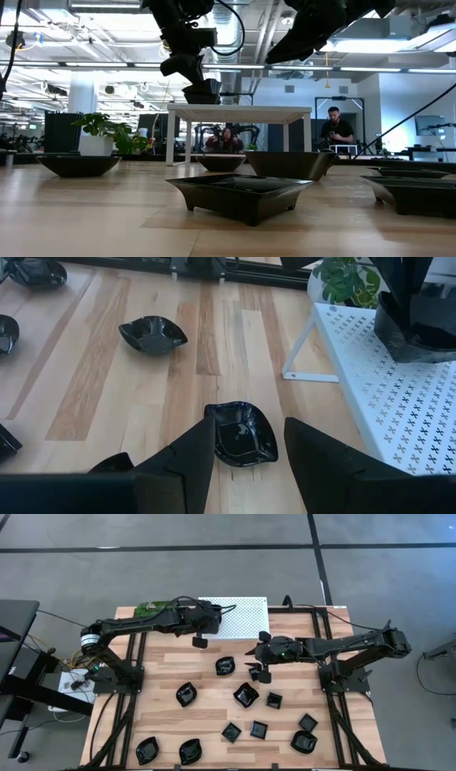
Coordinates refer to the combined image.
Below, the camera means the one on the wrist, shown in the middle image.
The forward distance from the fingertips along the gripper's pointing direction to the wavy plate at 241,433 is 16 centimetres.
